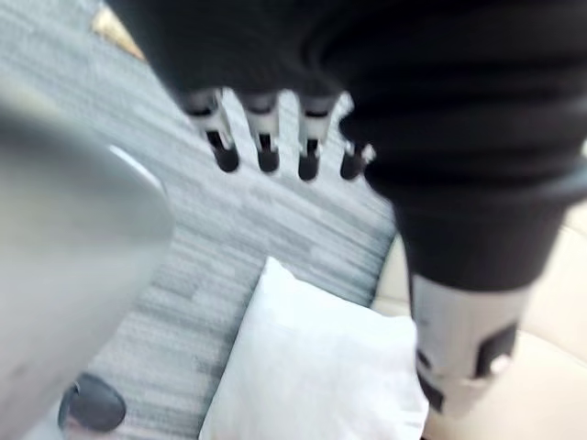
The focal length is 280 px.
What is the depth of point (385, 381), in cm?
38.0
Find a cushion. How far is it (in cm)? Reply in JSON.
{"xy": [321, 367], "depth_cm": 40.8}
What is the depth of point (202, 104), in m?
0.12
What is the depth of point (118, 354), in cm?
49.3
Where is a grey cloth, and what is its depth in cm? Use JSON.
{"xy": [328, 228], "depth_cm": 69.8}
